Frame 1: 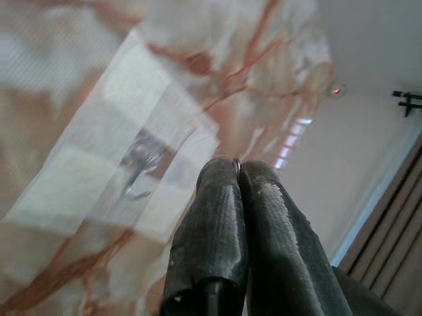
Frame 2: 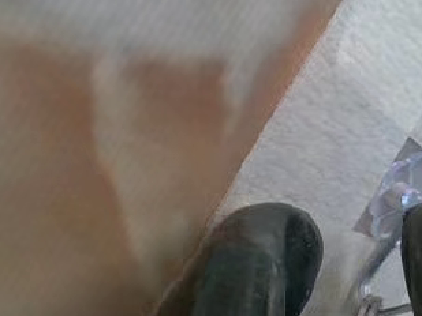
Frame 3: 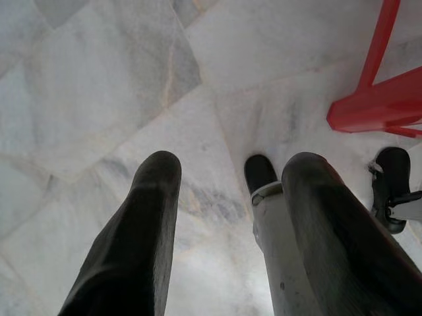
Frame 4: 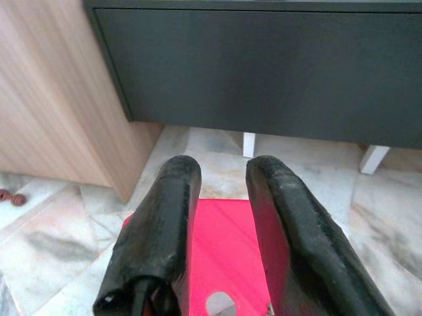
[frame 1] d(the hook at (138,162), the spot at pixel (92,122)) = 4cm
